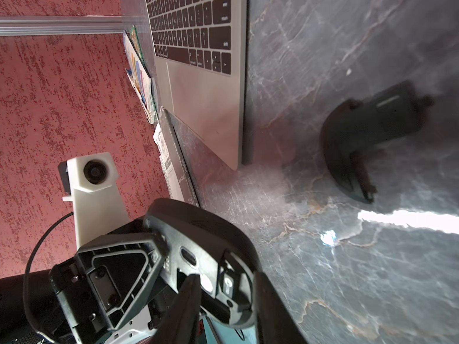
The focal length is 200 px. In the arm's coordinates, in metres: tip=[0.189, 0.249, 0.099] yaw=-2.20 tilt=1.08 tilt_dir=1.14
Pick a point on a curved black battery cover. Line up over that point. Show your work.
Curved black battery cover: pixel (363, 123)
Going straight down, the gripper lands at: (241, 274)
Error right in the image ≈ -0.010 m (measured parallel to the ground, though from here the point appears right of the landing spot)
Error up in the image ≈ 0.056 m
Image right, in the arm's axes = (cos(yaw), sin(yaw)) = (cos(-2.20), sin(-2.20)) = (-0.589, -0.808)
Image up, in the arm's axes = (-sin(yaw), cos(yaw)) = (0.808, -0.589)
Move = error right × image right + error up × image up = -0.010 × (-0.589, -0.808) + 0.056 × (0.808, -0.589) = (0.051, -0.025) m
Target = tip + move = (0.189, 0.249) + (0.051, -0.025) = (0.240, 0.224) m
Length of the move = √(0.051² + (-0.025)²) = 0.057 m
Lined up to begin with (within 0.02 m)? 0.057 ≥ 0.02, so no
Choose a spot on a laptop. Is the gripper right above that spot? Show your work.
Laptop: pixel (199, 30)
Going straight down, the gripper lands at: (241, 274)
Error right in the image ≈ -0.196 m
Error up in the image ≈ 0.085 m
Image right, in the arm's axes = (cos(yaw), sin(yaw)) = (cos(-2.20), sin(-2.20)) = (-0.589, -0.808)
Image up, in the arm's axes = (-sin(yaw), cos(yaw)) = (0.808, -0.589)
Move = error right × image right + error up × image up = -0.196 × (-0.589, -0.808) + 0.085 × (0.808, -0.589) = (0.184, 0.108) m
Target = tip + move = (0.189, 0.249) + (0.184, 0.108) = (0.373, 0.357) m
Length of the move = √(0.184² + 0.108²) = 0.213 m
Lined up (within 0.02 m)? 0.213 ≥ 0.02, so no
